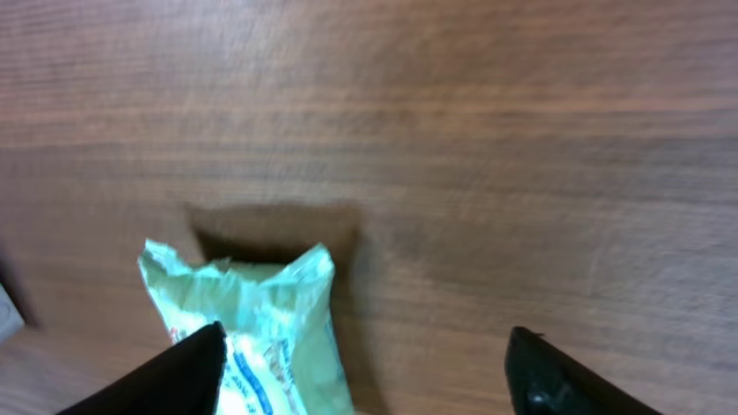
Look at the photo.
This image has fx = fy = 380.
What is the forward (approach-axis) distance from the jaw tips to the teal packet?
It's 3.9cm.
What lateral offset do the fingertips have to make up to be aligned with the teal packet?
Close to 3.7cm left.
